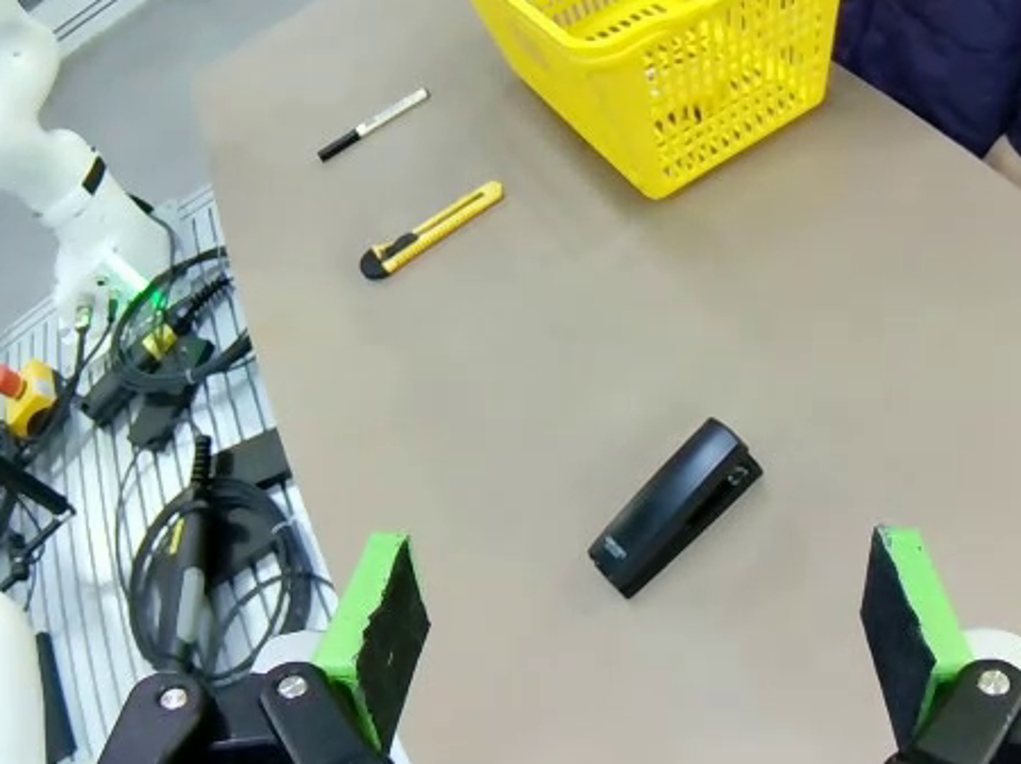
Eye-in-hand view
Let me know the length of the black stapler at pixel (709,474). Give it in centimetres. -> 11.3
